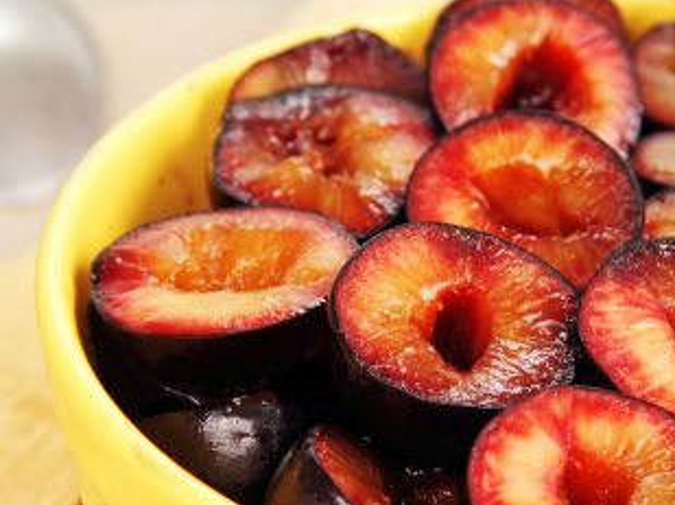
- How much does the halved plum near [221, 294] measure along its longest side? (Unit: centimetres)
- 4.3 centimetres.
